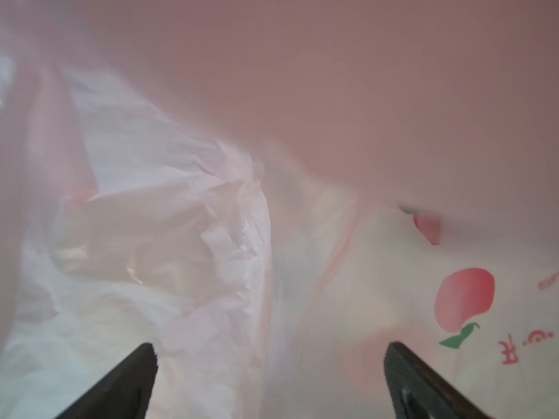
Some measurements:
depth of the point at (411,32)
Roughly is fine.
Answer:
Around 9 in.
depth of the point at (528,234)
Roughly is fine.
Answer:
Around 7 in.
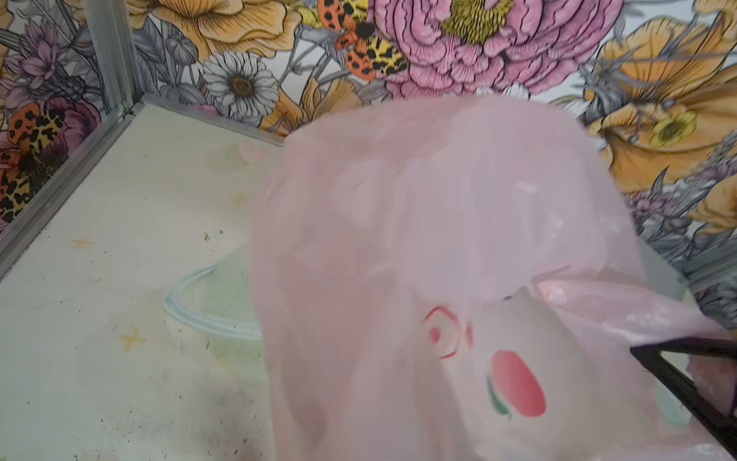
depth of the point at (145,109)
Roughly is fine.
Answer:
Around 22 in.
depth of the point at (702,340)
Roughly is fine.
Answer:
Around 10 in.
